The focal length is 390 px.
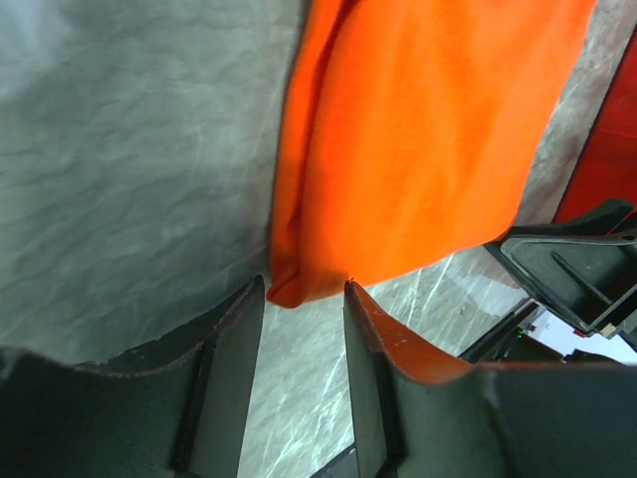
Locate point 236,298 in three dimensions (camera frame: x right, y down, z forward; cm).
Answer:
(-2.5, 1.7, 12.0)

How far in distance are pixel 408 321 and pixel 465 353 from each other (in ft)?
0.607

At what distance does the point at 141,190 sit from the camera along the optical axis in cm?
10.6

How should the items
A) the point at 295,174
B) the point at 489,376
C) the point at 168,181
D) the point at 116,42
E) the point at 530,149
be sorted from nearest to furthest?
the point at 489,376 < the point at 116,42 < the point at 168,181 < the point at 295,174 < the point at 530,149

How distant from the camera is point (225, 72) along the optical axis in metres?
0.109

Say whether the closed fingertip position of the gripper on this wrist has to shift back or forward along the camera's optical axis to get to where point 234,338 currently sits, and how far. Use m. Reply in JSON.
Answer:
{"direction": "back", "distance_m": 0.049}

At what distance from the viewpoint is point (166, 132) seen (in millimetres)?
105

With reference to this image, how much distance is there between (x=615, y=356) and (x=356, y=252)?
1.455ft

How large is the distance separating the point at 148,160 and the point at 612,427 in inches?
4.22

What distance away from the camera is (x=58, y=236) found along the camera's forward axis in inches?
3.79

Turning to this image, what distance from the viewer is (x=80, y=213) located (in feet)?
0.320

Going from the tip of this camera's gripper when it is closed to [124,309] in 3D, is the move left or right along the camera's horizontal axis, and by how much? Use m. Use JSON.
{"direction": "left", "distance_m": 0.052}

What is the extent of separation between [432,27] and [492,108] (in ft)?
0.208

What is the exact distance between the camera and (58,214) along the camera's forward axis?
0.310 ft

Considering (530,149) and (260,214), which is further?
(530,149)

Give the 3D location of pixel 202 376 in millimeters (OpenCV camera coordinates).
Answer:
(-22, 26, 76)

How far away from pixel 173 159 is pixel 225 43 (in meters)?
0.035

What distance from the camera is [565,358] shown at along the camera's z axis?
46.2 cm

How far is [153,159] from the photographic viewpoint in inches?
4.13

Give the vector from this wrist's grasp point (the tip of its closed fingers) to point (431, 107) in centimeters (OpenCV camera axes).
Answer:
(5.2, -7.2, 0.7)

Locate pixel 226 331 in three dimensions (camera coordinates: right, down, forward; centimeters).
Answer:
(-2.2, 2.2, 9.4)

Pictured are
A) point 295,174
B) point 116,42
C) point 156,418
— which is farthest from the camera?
point 295,174

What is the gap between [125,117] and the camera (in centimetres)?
9.6

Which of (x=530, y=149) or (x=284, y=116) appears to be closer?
(x=284, y=116)

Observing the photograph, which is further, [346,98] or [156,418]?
[346,98]

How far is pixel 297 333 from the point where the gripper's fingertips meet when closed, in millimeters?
44

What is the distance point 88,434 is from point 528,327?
1.865 ft
